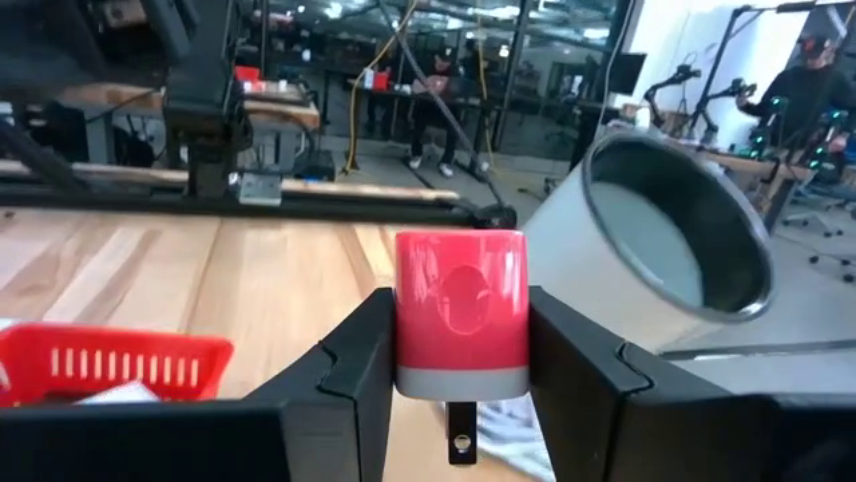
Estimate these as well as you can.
Operator: To bring the pink-red block at 460,332 into the middle of the view after focusing on the pale cup, should I tell the operator to pan left or right?
Robot: left
Operator: If I push the pale cup from its right side, will it move away from the centre or toward the centre of the photo?
Robot: toward the centre
Operator: Scanning upward from the bottom edge of the image, which of the pale cup or the pink-red block at 460,332 do you hit first?
Robot: the pink-red block
Operator: Scanning this photo from top to bottom, which do you reach first, the pale cup or the pink-red block at 460,332?
Robot: the pale cup
Operator: If someone said the pink-red block at 460,332 is farther from the camera than the pale cup, would they be wrong or right?
Robot: wrong
